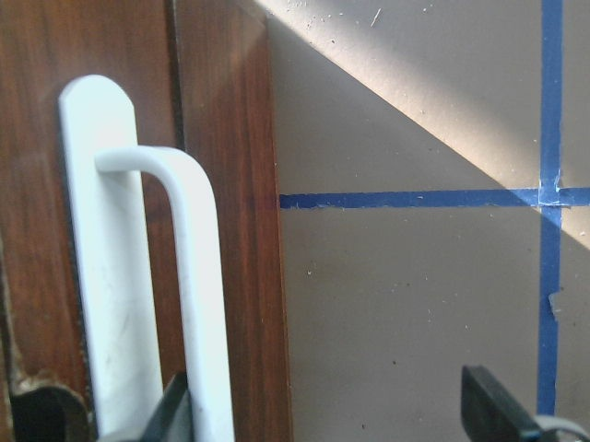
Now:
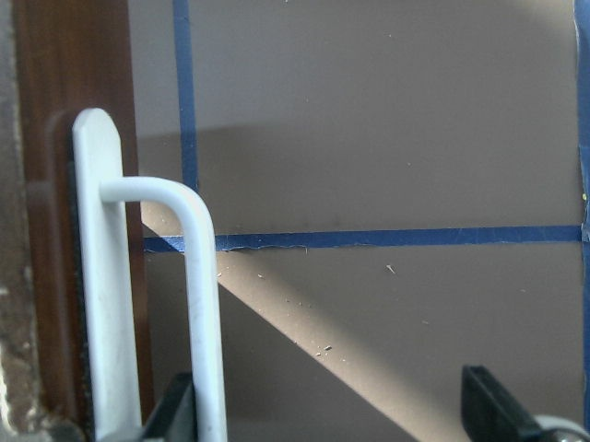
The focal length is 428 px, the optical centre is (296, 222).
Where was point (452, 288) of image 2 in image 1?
out of view
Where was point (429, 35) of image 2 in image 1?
out of view
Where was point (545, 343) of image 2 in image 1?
out of view
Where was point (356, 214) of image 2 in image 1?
out of view
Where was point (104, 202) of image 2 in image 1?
moved
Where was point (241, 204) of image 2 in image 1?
out of view
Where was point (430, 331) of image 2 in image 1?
out of view
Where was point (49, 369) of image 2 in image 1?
on the gripper
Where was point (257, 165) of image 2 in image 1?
out of view
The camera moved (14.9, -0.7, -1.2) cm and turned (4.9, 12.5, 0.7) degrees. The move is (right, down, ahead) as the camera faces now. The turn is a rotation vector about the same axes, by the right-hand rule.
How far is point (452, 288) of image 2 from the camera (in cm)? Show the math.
Same point in image 1: out of view, so can't triangulate
Estimated depth ≈ 25.6 cm
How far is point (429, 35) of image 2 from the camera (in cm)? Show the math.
Same point in image 1: out of view, so can't triangulate
Estimated depth ≈ 25.1 cm
